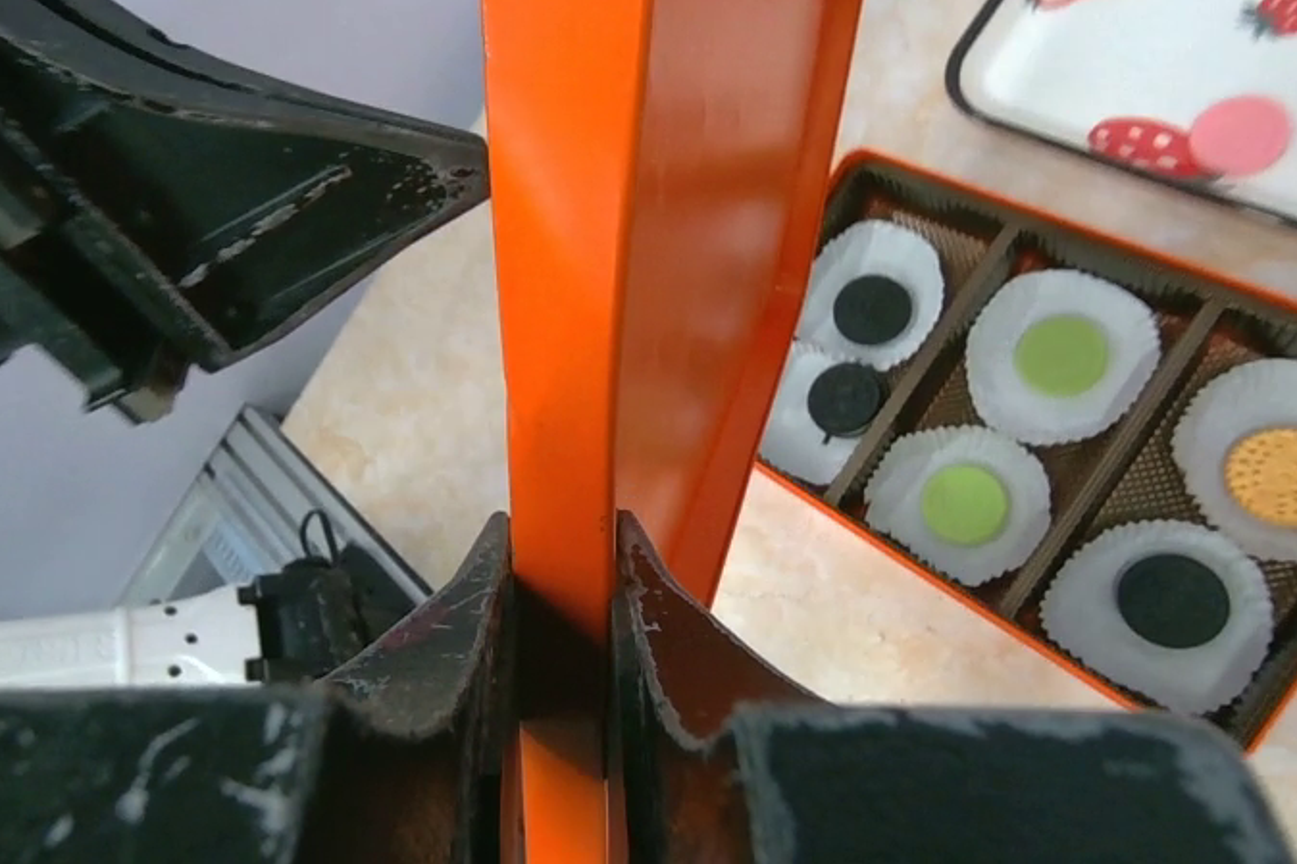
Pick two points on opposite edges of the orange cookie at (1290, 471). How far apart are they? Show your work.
Actual size ~ 4.8 cm
Endpoints: (1290, 430), (1290, 528)
Size in the image = 528 - 430 = 98 px
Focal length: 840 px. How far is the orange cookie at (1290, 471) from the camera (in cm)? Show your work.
Distance from the camera = focal length * actual size / size in the image = 840 * 4.8 / 98 = 41.1 cm
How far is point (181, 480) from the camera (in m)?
0.79
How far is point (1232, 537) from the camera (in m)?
0.40
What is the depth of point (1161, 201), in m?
0.47
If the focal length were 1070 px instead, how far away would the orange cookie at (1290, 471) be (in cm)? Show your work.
Distance from the camera = focal length * actual size / size in the image = 1070 * 4.8 / 98 = 52.4 cm
